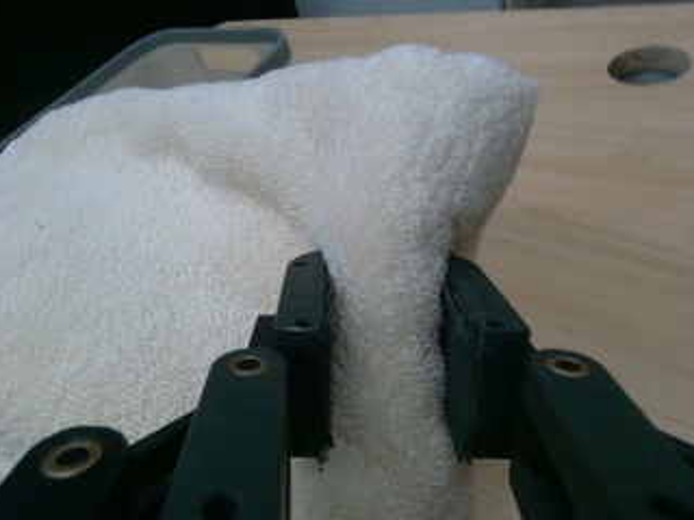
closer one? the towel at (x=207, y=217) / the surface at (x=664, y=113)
The towel at (x=207, y=217)

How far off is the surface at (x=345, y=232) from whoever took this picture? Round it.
Around 9 cm

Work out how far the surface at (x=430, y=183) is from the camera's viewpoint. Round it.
Around 9 cm

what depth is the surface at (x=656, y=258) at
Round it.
Around 23 cm

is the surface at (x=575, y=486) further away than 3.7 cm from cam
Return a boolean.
True

